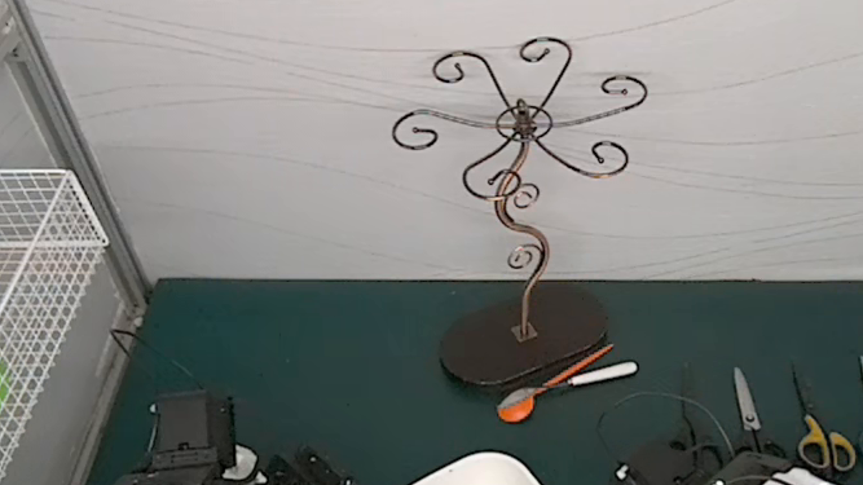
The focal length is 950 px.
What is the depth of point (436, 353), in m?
1.162
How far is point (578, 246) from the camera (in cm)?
123.0
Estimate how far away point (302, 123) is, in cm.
105.7
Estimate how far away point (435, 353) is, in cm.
116.3
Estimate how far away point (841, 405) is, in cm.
110.9
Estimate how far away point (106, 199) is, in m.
1.138
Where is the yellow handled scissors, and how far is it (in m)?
(820, 450), 1.076 m
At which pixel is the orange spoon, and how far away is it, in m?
(515, 406), 1.112 m
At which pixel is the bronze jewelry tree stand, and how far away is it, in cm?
(537, 336), 116.5 cm
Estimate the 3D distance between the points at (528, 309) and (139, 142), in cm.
48.9
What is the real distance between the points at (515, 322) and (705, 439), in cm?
26.9
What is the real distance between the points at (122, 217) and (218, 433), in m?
0.531
